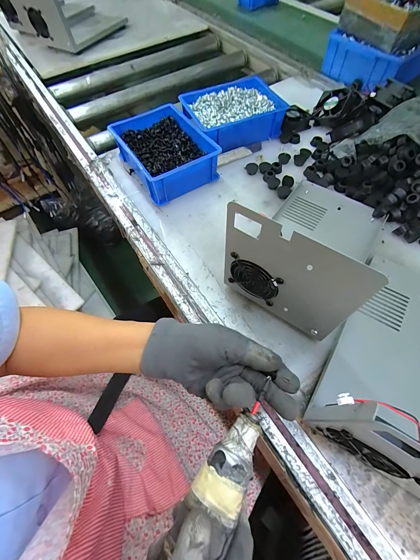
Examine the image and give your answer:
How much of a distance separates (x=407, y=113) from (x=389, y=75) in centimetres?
19.9

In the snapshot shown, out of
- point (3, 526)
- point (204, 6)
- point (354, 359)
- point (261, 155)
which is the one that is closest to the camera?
point (3, 526)

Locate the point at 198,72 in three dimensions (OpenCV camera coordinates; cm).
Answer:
(-3.6, -64.1, 80.4)

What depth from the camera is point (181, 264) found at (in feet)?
1.39

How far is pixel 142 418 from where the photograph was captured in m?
0.39

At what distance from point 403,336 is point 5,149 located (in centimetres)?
138.3

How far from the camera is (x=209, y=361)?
0.26 meters

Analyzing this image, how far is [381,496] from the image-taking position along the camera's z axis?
0.901ft

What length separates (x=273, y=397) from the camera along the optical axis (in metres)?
0.25

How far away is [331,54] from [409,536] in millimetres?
927

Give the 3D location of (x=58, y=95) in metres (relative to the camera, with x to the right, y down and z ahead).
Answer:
(-0.439, -0.533, 0.753)

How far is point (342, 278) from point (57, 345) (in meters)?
0.30

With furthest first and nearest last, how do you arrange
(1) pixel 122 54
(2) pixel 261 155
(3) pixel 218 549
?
(1) pixel 122 54
(2) pixel 261 155
(3) pixel 218 549

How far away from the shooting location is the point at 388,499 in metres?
0.27

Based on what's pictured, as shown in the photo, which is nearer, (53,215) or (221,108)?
(221,108)

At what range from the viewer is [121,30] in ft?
3.00

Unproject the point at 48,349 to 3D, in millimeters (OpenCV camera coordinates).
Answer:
(-176, 75, 284)

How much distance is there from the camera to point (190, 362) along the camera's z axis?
0.851 feet

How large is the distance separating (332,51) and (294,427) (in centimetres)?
85.4

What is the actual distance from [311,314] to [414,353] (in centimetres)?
15.1

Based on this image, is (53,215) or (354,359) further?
(53,215)

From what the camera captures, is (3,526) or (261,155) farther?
(261,155)

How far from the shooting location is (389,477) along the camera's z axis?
0.28 m
